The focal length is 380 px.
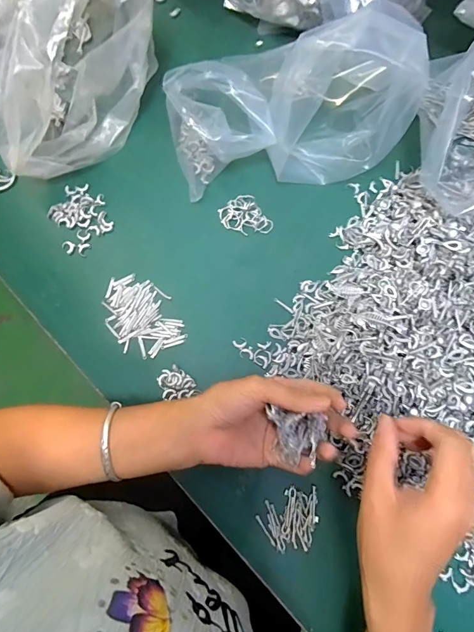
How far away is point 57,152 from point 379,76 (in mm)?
372

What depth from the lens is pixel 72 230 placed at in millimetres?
409

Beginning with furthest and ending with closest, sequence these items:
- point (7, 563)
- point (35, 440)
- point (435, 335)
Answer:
point (435, 335)
point (35, 440)
point (7, 563)

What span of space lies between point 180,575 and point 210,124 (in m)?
0.383

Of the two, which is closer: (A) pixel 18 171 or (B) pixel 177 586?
(B) pixel 177 586

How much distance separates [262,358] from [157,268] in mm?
146

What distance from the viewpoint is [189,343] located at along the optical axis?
15.22 inches

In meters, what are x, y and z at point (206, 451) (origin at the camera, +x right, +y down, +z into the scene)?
(-0.024, 0.105, 0.294)

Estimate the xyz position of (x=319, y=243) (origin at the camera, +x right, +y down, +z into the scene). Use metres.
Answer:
(0.088, -0.077, 0.408)

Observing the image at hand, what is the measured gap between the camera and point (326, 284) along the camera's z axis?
0.393 metres

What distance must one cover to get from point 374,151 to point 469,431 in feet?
0.918

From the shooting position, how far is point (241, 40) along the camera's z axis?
47.0cm

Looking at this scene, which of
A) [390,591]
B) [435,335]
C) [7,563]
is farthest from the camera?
[435,335]

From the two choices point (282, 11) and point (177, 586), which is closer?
point (177, 586)

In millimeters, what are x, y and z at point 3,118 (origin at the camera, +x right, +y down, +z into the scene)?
(-218, -185, 347)

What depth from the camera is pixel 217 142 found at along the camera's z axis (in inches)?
14.23

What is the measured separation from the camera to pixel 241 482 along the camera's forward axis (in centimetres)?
35.5

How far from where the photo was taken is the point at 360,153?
40.4 centimetres

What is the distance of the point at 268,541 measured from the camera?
34.1 cm

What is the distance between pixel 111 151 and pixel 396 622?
0.490 m

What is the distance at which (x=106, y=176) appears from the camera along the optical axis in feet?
1.397

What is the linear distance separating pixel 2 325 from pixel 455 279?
1.203 metres

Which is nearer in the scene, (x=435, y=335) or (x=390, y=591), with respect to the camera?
(x=390, y=591)
